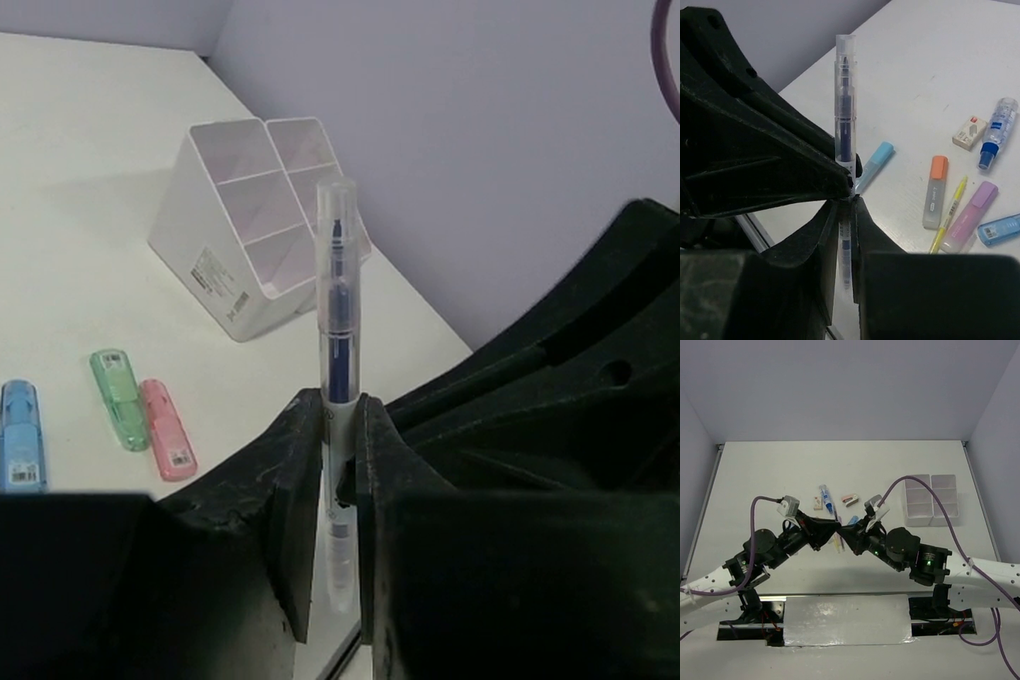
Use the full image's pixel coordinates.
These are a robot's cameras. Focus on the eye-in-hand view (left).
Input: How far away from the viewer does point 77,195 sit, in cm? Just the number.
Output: 53.4
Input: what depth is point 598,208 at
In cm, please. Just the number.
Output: 64.3
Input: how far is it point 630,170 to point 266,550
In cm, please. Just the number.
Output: 67.3
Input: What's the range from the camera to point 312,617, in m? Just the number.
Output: 0.406
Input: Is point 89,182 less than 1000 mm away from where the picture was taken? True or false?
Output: True.
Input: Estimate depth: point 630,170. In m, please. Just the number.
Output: 0.613
